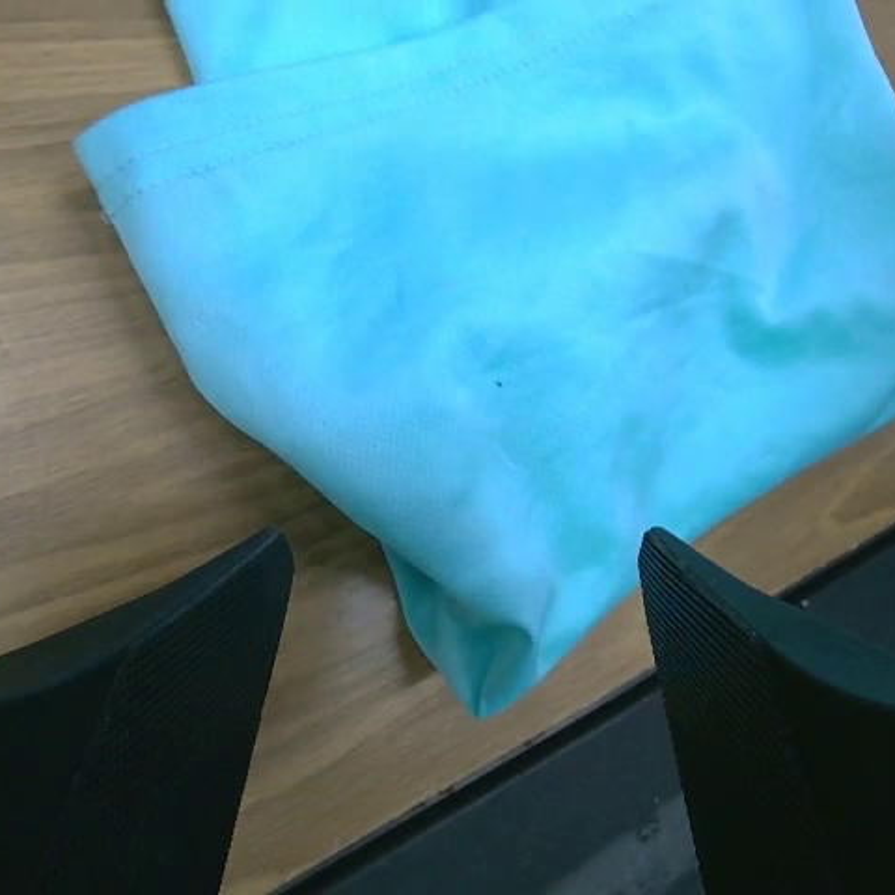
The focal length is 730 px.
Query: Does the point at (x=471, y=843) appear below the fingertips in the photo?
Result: Yes
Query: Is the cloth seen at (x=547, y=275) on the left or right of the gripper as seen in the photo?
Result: Right
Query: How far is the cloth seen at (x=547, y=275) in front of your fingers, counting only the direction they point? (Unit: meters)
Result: Roughly 0.083 meters
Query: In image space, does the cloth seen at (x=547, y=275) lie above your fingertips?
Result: Yes
